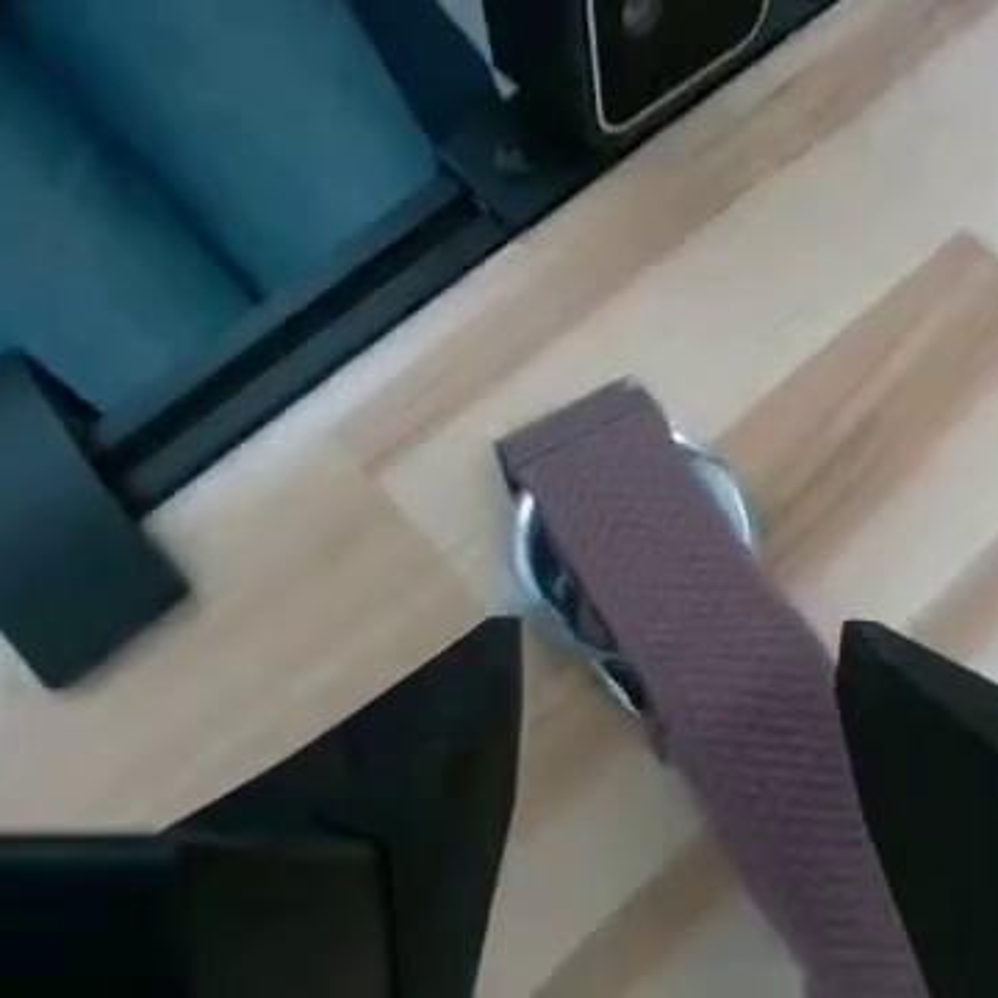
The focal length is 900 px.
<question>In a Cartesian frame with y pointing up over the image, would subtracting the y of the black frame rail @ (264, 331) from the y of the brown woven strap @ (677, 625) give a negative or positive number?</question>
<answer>negative</answer>
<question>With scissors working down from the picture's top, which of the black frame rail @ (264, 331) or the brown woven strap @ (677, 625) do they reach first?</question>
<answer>the black frame rail</answer>
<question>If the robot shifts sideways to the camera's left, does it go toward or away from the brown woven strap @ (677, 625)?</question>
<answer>away from</answer>
